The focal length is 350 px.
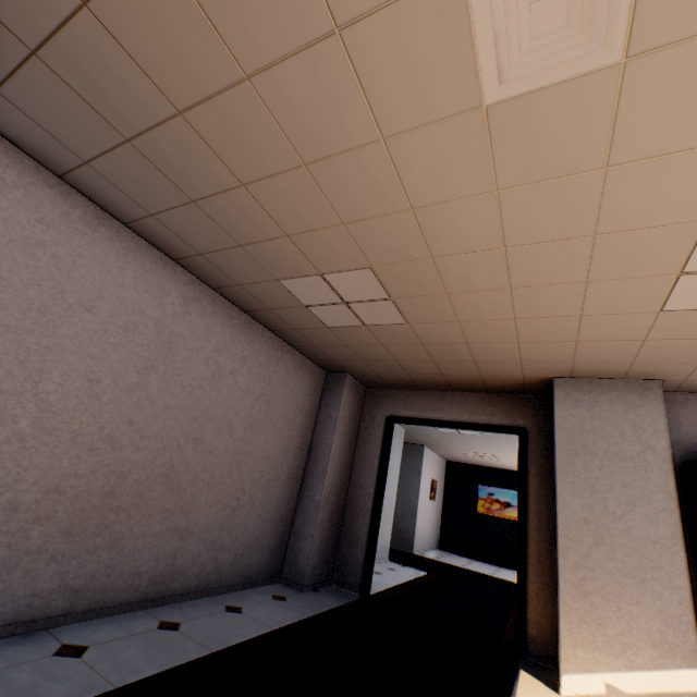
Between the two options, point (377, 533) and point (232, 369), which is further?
point (377, 533)

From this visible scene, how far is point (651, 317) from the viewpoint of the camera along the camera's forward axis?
2758 millimetres

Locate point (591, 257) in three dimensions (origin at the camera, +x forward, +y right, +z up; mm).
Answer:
(2295, 1603, 599)

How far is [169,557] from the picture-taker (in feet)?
10.9

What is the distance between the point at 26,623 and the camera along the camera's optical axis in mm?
2387

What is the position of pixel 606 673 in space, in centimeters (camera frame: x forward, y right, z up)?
(303, 224, -283)

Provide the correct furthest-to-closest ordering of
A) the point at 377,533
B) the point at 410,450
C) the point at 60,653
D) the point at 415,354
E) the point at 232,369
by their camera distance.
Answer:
the point at 410,450 → the point at 377,533 → the point at 415,354 → the point at 232,369 → the point at 60,653

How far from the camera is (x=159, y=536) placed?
10.6 ft

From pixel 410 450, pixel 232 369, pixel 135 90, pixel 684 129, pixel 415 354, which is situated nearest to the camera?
pixel 684 129

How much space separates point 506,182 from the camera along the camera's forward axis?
6.26 ft

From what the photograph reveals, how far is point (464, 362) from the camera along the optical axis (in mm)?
4289

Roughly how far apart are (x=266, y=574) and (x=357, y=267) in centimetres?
406

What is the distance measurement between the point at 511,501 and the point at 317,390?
979 centimetres

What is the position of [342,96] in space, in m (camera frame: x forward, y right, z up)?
(1.66, -0.03, 1.20)

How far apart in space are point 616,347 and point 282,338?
3.72 meters

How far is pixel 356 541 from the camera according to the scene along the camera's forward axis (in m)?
5.12

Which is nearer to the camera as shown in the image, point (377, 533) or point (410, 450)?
point (377, 533)

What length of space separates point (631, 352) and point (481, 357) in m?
1.36

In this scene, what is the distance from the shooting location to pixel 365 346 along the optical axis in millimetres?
4449

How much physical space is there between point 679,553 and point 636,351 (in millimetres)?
1845

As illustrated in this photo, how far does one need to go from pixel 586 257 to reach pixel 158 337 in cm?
351

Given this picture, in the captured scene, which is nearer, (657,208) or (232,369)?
(657,208)

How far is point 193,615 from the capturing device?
3146 mm
